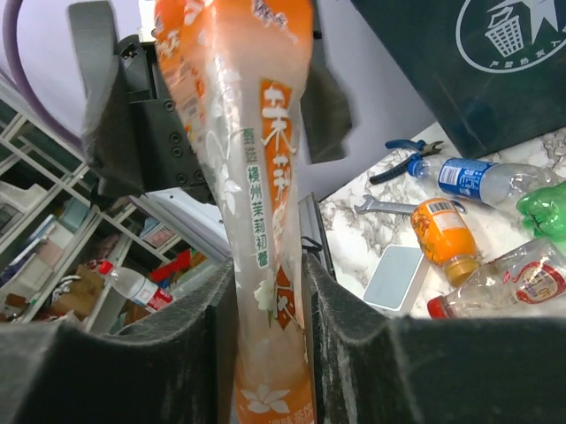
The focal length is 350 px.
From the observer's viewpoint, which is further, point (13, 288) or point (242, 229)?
point (13, 288)

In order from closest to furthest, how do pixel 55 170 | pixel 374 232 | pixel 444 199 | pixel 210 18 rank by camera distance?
pixel 210 18
pixel 444 199
pixel 374 232
pixel 55 170

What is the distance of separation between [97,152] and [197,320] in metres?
0.07

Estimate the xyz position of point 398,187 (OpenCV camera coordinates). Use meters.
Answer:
(0.212, -0.051, 0.652)

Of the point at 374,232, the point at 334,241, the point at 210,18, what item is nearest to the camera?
the point at 210,18

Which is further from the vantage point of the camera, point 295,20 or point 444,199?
point 444,199

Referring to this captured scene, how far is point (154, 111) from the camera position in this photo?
0.19 m

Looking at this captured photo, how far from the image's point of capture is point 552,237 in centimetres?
36.5

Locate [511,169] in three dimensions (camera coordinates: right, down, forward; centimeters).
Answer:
(28.2, -5.7, 42.8)

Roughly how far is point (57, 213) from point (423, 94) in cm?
278.3

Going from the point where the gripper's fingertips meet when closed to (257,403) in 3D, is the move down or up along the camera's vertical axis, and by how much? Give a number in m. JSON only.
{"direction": "down", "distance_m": 0.047}

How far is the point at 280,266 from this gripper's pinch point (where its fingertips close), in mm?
31

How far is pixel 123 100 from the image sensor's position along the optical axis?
161 millimetres

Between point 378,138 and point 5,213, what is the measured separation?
2.57m

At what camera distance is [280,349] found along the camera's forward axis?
11.9 cm

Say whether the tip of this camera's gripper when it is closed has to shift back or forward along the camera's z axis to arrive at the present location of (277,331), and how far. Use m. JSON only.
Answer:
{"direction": "back", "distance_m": 0.031}

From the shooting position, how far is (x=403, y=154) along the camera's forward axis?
70.6cm

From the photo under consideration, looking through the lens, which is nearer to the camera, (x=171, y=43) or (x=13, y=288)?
(x=171, y=43)

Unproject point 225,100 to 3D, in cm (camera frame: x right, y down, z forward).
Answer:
(-1.9, -3.5, 10.6)

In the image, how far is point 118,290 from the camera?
0.84 metres

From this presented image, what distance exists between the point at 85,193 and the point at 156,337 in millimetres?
2931

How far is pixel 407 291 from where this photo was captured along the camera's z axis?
0.47m

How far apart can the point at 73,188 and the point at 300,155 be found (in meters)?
2.36

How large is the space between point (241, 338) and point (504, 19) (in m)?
0.47

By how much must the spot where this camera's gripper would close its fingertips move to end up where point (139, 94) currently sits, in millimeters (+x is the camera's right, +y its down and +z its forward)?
(-78, -89, 49)

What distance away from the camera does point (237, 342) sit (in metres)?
0.12

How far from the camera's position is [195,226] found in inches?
34.13
